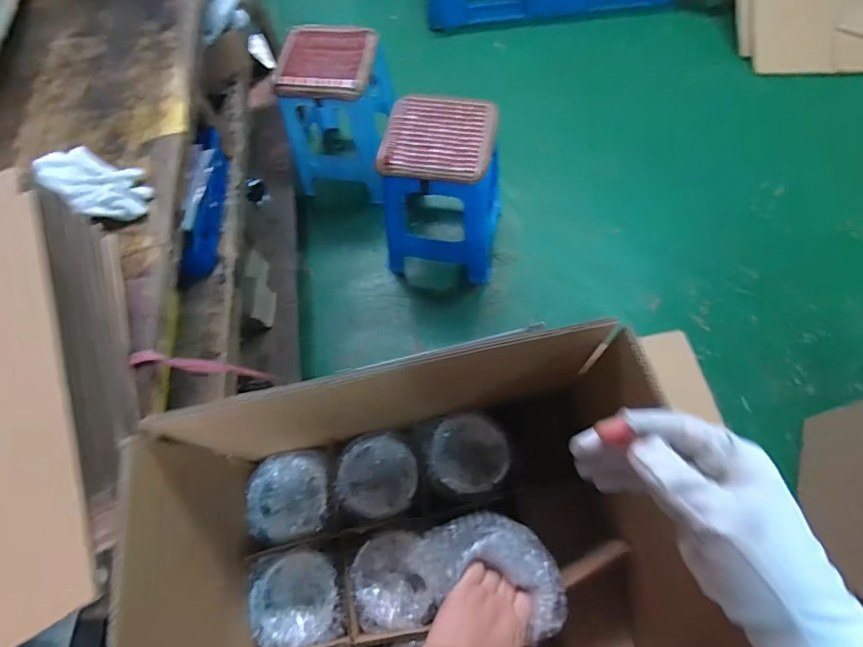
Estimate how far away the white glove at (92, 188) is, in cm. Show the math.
Endpoints: (32, 162), (149, 209)
Physical span ≈ 19.8 cm
Span in the image = √((149 − 32)² + (209 − 162)²) = 126 px
Focal length ≈ 450 px
Distance from the camera = focal length × physical span ÷ span in the image = 450 × 19.8 ÷ 126 = 70.7 cm
